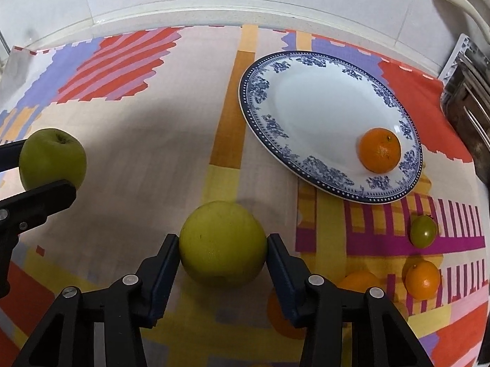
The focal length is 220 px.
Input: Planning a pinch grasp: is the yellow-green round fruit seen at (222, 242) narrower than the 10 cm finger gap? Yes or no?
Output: Yes.
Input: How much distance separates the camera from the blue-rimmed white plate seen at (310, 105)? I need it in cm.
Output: 20.3 cm.
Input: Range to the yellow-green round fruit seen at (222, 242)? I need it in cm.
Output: 9.6 cm.
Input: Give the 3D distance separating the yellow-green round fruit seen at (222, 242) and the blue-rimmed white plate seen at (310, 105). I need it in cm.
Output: 17.7 cm.
